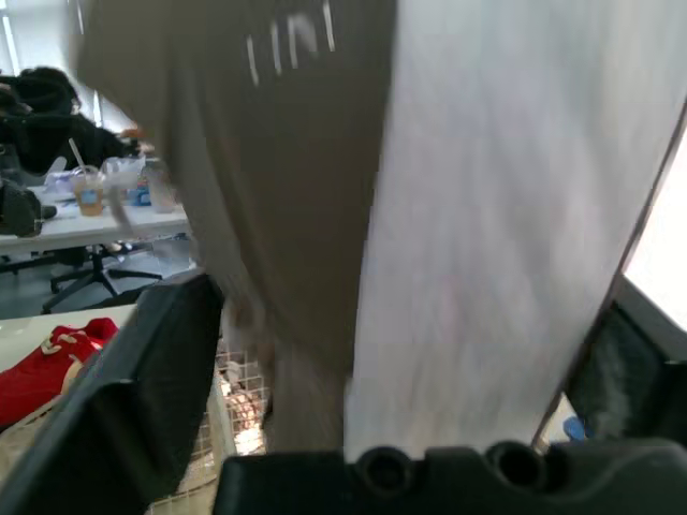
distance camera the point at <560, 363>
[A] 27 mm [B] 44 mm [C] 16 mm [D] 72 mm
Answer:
D
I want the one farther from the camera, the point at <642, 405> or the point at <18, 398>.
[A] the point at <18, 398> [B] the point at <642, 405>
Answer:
A
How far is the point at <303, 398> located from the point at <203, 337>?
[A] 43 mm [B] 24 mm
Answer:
B
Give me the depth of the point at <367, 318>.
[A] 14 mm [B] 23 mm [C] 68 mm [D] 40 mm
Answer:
C
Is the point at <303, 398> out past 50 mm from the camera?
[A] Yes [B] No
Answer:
A
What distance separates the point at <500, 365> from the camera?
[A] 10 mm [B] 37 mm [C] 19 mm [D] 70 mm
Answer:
D
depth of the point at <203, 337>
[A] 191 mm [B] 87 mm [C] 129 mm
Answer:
B
